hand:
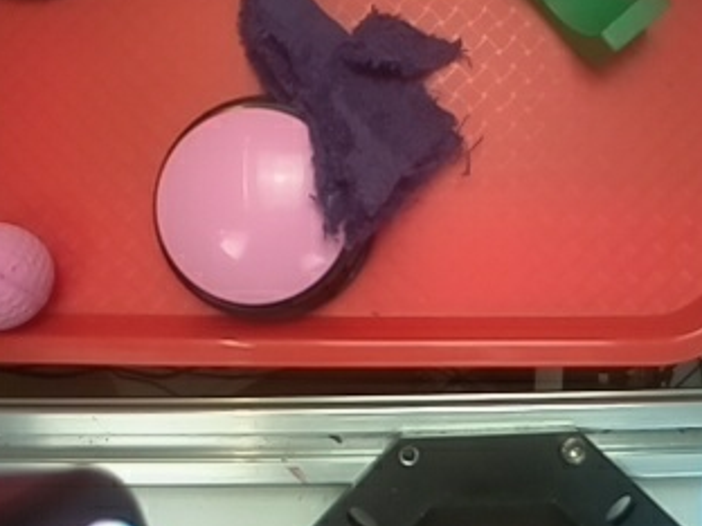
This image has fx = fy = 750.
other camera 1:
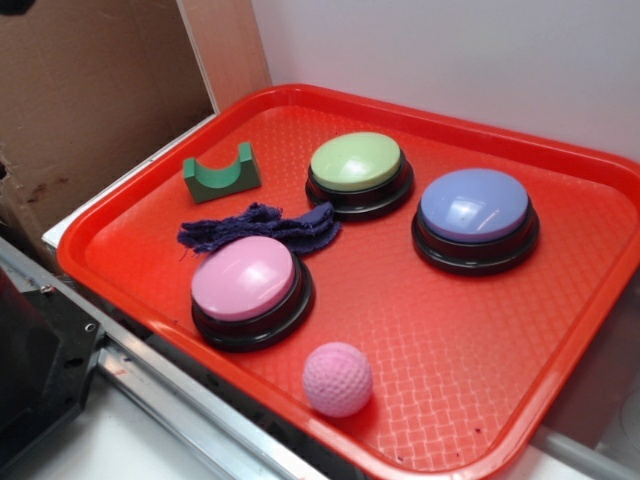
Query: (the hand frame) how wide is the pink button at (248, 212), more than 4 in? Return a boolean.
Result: False
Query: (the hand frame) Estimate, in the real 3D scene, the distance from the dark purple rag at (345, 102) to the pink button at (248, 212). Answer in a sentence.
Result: The segment joining the dark purple rag at (345, 102) and the pink button at (248, 212) has a length of 2.0 in.
